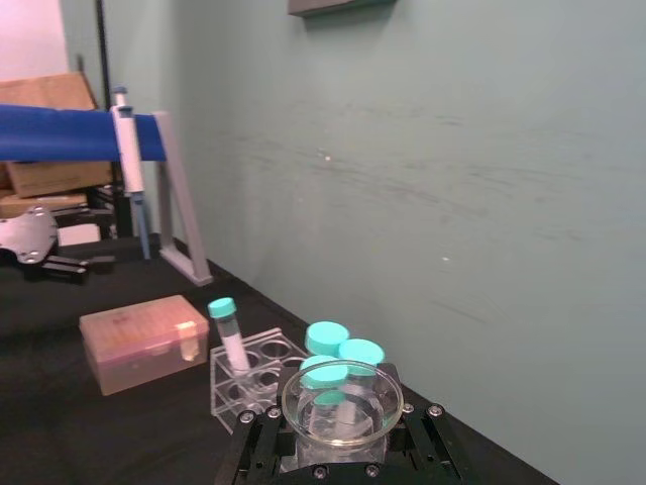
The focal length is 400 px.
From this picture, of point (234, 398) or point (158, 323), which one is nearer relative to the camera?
point (234, 398)

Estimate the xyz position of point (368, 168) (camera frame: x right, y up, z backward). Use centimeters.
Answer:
(9.6, 15.2, -80.5)

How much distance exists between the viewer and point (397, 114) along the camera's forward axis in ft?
2.41

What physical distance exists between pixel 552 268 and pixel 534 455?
33.0 cm

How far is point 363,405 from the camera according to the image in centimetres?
15.1

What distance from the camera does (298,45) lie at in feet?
2.92

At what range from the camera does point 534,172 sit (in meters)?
0.58

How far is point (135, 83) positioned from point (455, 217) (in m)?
1.47

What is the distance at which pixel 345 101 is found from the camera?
820mm

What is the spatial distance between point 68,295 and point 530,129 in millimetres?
729

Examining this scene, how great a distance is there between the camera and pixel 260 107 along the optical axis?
1027 millimetres

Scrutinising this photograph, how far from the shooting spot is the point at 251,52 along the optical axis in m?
1.01

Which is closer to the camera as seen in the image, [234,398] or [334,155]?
[234,398]

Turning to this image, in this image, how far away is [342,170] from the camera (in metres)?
0.86

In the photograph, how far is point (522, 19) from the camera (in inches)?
21.77

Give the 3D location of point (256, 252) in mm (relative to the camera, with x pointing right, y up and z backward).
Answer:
(-189, -26, -1167)

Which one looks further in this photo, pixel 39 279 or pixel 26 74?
pixel 26 74

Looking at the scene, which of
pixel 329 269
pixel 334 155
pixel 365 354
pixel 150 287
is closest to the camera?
pixel 365 354

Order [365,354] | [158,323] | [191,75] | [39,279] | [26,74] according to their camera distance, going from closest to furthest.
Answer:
1. [365,354]
2. [39,279]
3. [158,323]
4. [191,75]
5. [26,74]

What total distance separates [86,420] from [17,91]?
1.93 m

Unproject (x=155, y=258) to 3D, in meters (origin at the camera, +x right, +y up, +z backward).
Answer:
(-0.319, -0.029, -0.765)

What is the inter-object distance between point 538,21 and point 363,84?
322 millimetres

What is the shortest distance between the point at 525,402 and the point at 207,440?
538 mm
